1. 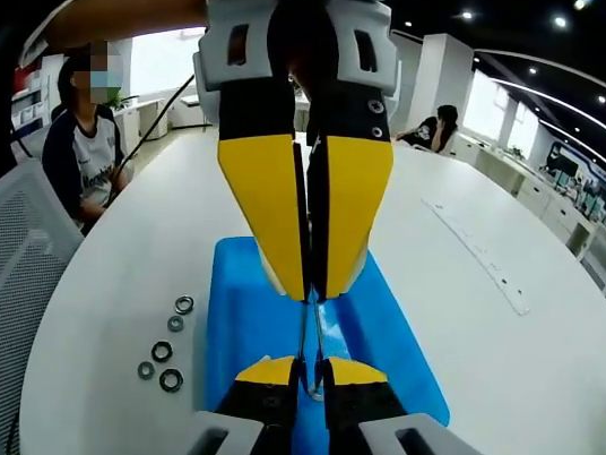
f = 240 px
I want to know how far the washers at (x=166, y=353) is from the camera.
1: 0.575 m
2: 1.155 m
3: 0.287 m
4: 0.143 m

4

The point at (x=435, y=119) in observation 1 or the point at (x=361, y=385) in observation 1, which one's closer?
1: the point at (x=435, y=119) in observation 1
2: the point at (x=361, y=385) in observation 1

2

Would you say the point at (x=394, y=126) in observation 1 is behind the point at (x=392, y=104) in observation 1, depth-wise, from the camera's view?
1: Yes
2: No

1

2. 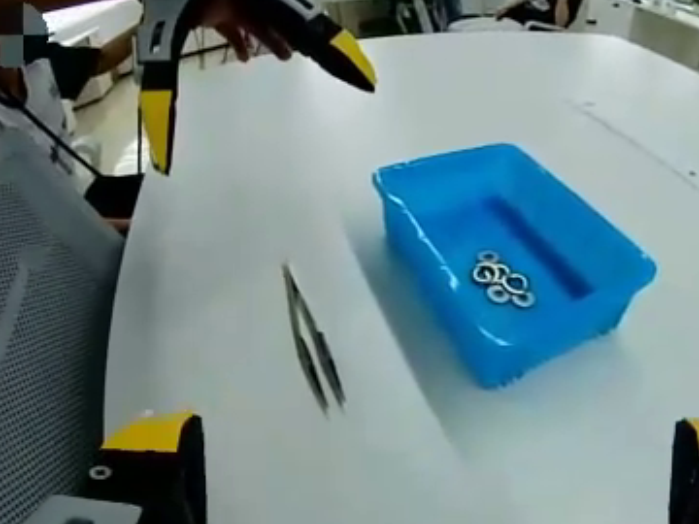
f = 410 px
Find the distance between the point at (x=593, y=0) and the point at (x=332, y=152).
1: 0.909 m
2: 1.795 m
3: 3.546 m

3

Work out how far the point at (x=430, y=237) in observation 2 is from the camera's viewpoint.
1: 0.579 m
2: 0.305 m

2

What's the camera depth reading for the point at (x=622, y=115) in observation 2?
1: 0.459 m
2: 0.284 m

1

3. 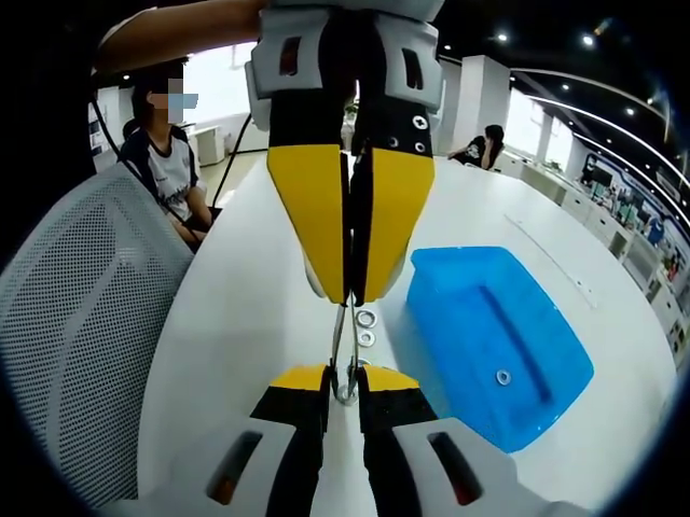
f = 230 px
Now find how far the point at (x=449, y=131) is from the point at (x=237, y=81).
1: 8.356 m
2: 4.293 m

2

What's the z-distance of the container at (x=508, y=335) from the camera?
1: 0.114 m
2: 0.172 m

2

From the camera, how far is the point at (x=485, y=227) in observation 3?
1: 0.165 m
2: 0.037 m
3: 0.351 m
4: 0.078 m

3

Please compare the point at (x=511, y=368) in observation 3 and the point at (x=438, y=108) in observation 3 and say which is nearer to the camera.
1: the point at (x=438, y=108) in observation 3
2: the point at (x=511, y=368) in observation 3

1

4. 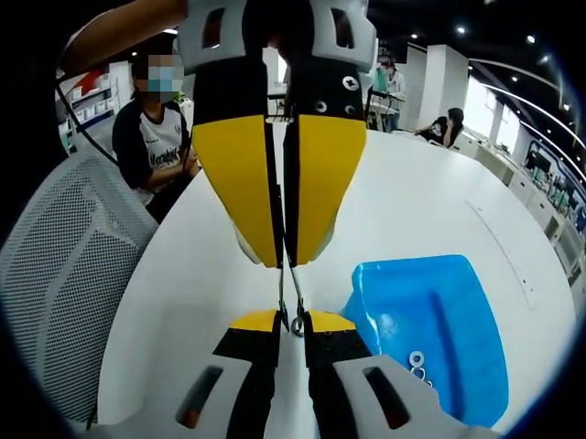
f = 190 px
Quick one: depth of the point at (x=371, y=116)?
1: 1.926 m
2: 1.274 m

1

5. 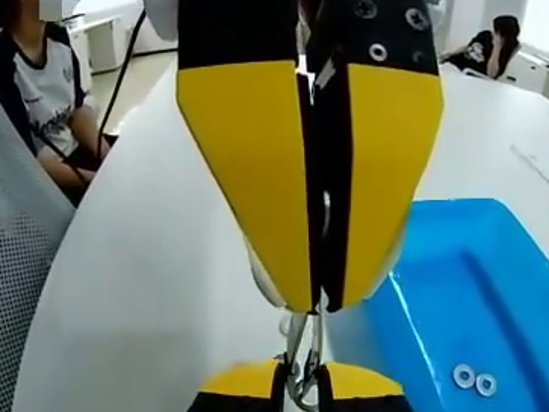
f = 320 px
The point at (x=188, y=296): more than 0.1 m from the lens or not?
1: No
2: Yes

2

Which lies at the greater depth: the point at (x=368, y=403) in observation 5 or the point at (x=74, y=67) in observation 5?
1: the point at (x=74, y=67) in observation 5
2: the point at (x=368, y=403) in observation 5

1

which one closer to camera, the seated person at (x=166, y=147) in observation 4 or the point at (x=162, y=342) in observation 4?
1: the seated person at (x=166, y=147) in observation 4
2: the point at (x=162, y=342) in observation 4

2

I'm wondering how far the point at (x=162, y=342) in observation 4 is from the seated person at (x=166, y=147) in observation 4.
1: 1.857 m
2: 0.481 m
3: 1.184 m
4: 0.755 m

4

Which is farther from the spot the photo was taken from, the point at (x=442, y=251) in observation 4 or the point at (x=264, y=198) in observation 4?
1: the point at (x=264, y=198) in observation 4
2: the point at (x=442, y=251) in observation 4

2

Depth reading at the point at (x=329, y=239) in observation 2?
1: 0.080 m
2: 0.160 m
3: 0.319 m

3

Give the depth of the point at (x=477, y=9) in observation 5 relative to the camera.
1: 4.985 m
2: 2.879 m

2

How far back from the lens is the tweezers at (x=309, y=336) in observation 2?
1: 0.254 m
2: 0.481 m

1

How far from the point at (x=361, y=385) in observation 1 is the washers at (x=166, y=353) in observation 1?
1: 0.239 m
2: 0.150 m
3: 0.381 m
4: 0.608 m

2

